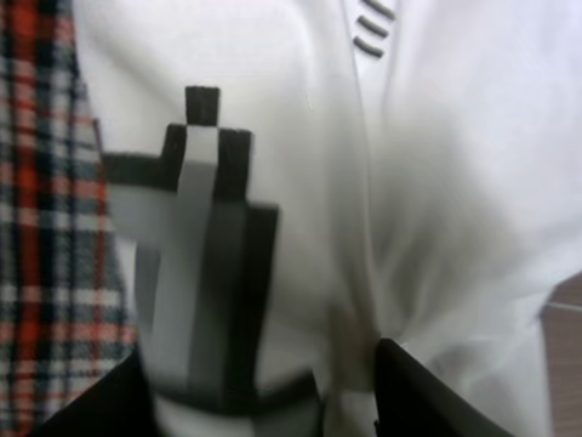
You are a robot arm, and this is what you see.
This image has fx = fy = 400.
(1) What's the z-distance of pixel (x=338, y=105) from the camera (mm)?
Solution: approximately 113 mm
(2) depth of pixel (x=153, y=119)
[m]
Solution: approximately 0.104 m
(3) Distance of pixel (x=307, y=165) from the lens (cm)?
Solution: approximately 11.2 cm
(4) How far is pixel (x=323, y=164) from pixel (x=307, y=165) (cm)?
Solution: approximately 0.5 cm
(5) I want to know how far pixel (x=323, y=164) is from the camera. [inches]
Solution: approximately 4.5 in
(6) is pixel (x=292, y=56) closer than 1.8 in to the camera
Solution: no
